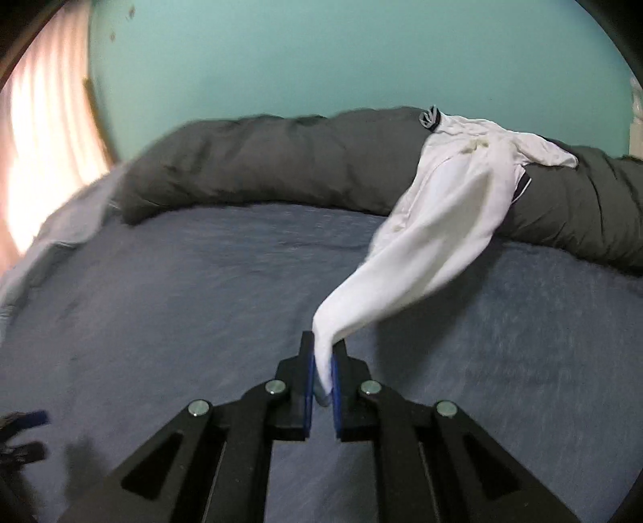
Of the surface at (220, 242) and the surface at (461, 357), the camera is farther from the surface at (220, 242).
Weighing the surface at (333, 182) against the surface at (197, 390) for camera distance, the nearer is the surface at (197, 390).
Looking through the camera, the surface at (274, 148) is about 48 cm away.
